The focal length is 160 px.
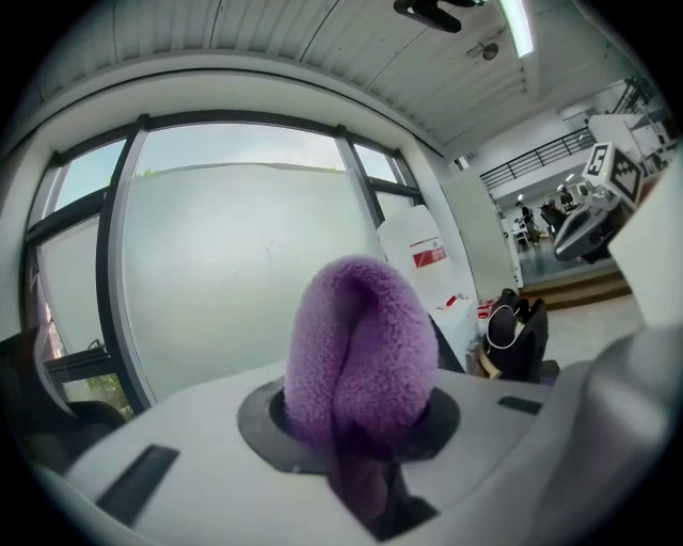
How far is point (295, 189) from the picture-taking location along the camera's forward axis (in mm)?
1012

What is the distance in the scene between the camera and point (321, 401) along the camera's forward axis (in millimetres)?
55

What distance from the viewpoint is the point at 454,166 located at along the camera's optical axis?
2.792 metres

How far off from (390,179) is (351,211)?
101.5 centimetres

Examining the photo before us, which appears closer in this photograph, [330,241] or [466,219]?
[330,241]

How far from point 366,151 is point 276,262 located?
1.786 meters

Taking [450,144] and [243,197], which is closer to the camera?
[243,197]

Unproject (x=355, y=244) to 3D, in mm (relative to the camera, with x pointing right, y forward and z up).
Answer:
(93, 1192, 219)

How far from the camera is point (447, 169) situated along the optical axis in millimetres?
2324

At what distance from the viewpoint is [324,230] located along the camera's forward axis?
107.0 cm

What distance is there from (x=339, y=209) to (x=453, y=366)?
116.2 centimetres

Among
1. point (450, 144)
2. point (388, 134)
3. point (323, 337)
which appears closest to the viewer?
point (323, 337)

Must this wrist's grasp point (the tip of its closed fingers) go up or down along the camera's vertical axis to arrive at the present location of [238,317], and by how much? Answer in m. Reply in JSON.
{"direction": "down", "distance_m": 0.161}

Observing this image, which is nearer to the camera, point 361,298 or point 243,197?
point 361,298

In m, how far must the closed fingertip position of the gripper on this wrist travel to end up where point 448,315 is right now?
0.668

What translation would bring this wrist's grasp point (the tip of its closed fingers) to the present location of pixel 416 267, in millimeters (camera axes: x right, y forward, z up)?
(301, 534, 81)

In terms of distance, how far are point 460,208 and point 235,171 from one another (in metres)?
2.100

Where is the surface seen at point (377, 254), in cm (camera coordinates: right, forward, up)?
(27.7, 129.9, 16.0)

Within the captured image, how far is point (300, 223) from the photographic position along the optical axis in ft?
3.224

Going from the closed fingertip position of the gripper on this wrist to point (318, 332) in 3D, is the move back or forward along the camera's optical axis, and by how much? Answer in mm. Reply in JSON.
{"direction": "back", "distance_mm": 50}

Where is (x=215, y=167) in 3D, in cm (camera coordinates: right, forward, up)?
(-79.8, 73.2, 65.9)

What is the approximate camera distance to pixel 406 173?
6.151 feet

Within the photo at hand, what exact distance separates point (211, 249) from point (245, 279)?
0.242 metres

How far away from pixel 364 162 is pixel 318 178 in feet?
2.637

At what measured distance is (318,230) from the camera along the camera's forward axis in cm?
104.1

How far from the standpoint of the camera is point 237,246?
2.476 feet

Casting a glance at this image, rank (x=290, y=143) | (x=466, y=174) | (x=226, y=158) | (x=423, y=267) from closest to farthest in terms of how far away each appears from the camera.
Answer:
1. (x=423, y=267)
2. (x=226, y=158)
3. (x=290, y=143)
4. (x=466, y=174)
